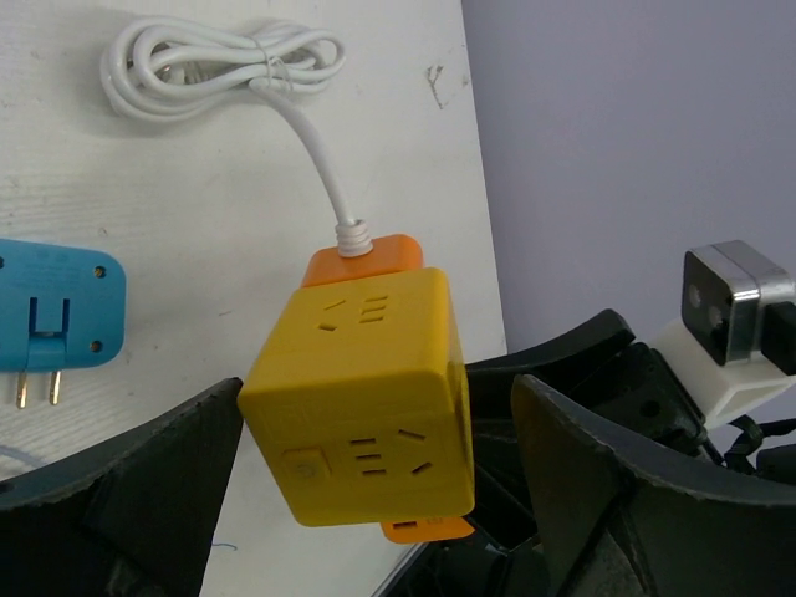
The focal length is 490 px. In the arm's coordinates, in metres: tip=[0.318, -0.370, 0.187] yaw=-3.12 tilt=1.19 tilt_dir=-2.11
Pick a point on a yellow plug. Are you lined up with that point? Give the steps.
Yellow plug: pixel (355, 401)
Going straight down, the gripper lands at: (379, 382)
Offset right in the image ≈ -0.022 m
Offset up in the image ≈ -0.003 m
Image right, in the arm's axes = (cos(yaw), sin(yaw)) = (cos(-3.12), sin(-3.12)) = (-1.000, -0.022)
Image up, in the arm's axes = (-sin(yaw), cos(yaw)) = (0.022, -1.000)
Move = offset right × image right + offset up × image up = -0.022 × (-1.000, -0.022) + (-0.003) × (0.022, -1.000) = (0.022, 0.003) m
Target = tip + move = (0.318, -0.370) + (0.022, 0.003) = (0.340, -0.367) m
Length of the move = √(0.022² + 0.003²) = 0.022 m
Lined up (within 0.02 m)? 0.022 ≥ 0.02, so no
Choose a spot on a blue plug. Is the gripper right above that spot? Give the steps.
Blue plug: pixel (62, 292)
Going straight down, the gripper lands at: (379, 382)
Offset right in the image ≈ -0.032 m
Offset up in the image ≈ 0.033 m
Image right, in the arm's axes = (cos(yaw), sin(yaw)) = (cos(-3.12), sin(-3.12)) = (-1.000, -0.022)
Image up, in the arm's axes = (-sin(yaw), cos(yaw)) = (0.022, -1.000)
Move = offset right × image right + offset up × image up = -0.032 × (-1.000, -0.022) + 0.033 × (0.022, -1.000) = (0.033, -0.032) m
Target = tip + move = (0.318, -0.370) + (0.033, -0.032) = (0.351, -0.402) m
Length of the move = √(0.033² + (-0.032)²) = 0.046 m
Lined up (within 0.02 m)? 0.046 ≥ 0.02, so no
